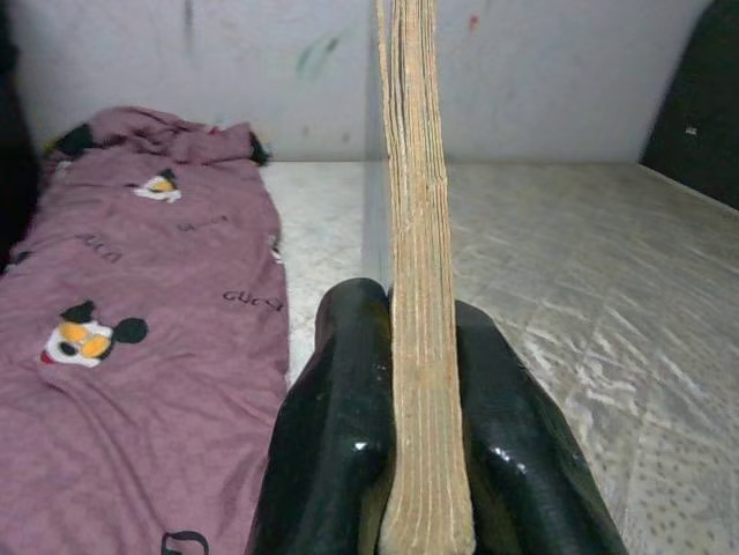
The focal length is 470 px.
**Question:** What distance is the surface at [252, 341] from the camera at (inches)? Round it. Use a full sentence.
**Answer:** From where the picture was taken, the surface at [252, 341] is about 25 inches away.

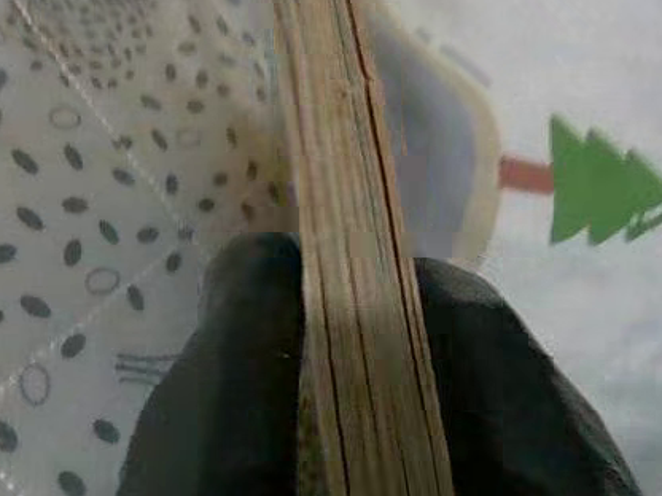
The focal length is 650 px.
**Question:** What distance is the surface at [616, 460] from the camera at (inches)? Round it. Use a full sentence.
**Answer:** From where the picture was taken, the surface at [616, 460] is about 3 inches away.

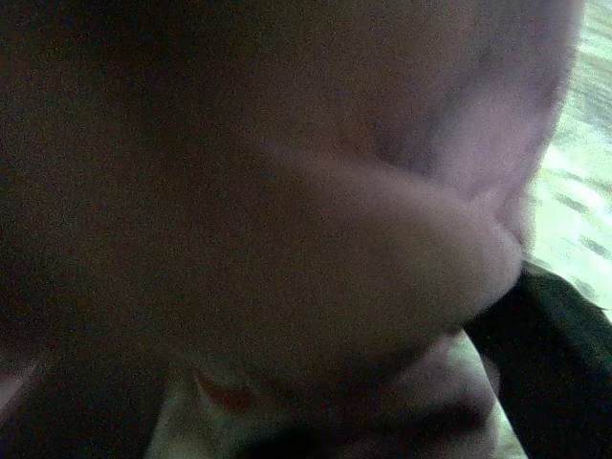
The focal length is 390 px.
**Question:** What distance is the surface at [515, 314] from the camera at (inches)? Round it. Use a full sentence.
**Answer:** From where the picture was taken, the surface at [515, 314] is about 3 inches away.

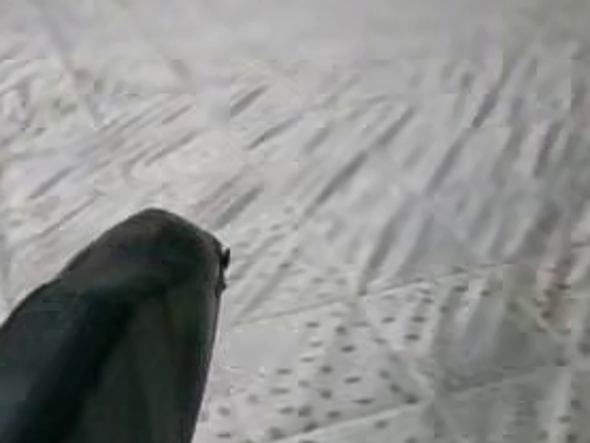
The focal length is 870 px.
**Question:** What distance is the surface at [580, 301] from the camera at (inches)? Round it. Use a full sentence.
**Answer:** From where the picture was taken, the surface at [580, 301] is about 21 inches away.

